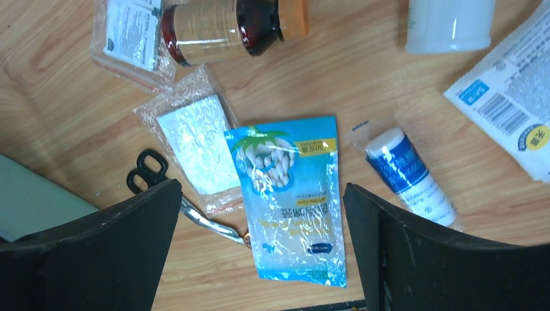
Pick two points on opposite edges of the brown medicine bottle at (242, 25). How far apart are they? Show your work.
Physical size ≈ 10.1 cm
Opposite edges: (163, 37), (307, 16)
Apparent size = √((307 - 163)² + (37 - 16)²) = 146 px
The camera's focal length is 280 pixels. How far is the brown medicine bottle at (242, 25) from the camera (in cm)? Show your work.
Depth = focal length × physical size / apparent size = 280 × 10.1 / 146 = 19.4 cm
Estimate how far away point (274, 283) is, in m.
0.313
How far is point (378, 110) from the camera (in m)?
0.219
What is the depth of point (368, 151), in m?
0.211
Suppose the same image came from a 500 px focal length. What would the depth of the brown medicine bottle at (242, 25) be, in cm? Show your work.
Depth = focal length × physical size / apparent size = 500 × 10.1 / 146 = 34.6 cm
